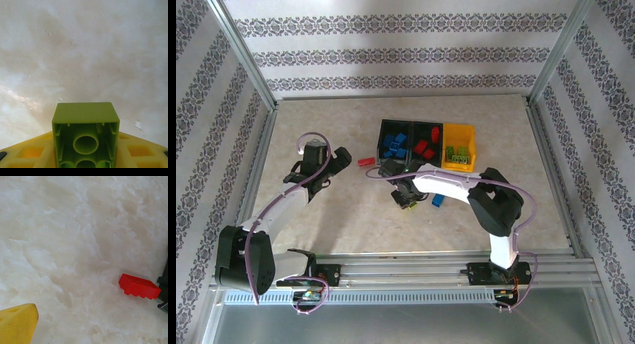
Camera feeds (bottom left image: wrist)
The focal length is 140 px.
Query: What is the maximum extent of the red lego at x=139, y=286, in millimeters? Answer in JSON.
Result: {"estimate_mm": 71}
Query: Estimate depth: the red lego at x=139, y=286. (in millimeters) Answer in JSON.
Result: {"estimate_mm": 213}
